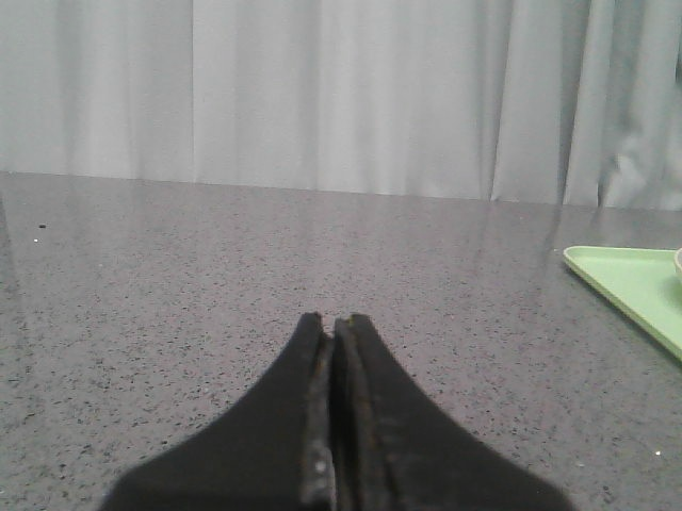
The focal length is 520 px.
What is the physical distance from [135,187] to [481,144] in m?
0.492

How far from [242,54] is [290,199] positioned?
20.7 cm

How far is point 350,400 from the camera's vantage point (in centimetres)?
9.4

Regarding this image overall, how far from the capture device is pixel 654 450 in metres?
0.258

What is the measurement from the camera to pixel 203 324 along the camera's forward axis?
0.357 m

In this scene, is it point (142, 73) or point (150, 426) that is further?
point (142, 73)

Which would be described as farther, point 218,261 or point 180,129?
point 180,129

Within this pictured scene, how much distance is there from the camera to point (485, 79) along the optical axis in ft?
2.387

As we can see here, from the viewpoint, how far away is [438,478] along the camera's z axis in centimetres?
6.1

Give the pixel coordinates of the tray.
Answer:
(630, 285)

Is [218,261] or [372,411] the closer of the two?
[372,411]

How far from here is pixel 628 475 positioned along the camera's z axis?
0.241 m

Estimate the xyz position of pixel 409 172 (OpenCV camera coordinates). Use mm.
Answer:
(100, -87, 771)

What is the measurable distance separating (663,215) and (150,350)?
2.335ft

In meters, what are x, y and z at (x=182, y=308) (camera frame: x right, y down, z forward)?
(-0.115, 0.055, 0.380)

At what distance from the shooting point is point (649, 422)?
28.1 centimetres

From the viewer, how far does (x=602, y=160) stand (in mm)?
775

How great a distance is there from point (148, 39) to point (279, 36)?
17.5 cm
